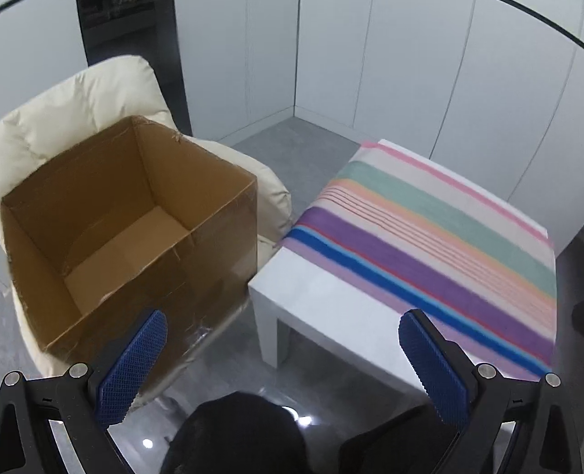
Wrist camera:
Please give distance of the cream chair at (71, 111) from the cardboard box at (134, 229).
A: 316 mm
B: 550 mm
A
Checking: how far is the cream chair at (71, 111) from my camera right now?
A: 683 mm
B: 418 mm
B
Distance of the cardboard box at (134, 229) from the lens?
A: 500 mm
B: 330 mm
A
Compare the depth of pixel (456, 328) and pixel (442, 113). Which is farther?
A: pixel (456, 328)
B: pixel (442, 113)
B
